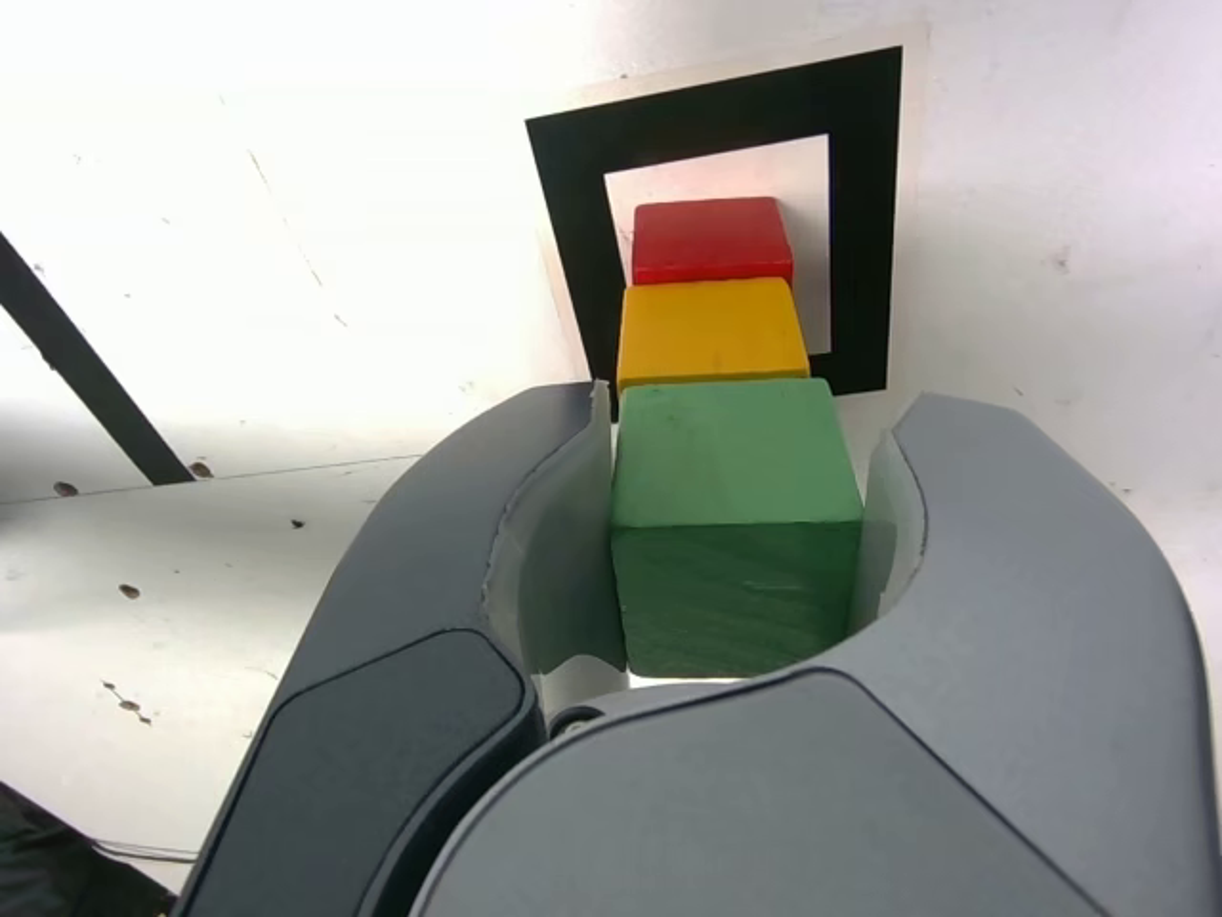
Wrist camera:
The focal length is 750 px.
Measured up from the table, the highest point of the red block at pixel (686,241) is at 0.04 meters.
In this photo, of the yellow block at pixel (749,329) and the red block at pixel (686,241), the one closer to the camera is the yellow block.
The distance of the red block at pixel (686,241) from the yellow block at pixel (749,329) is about 0.04 meters.
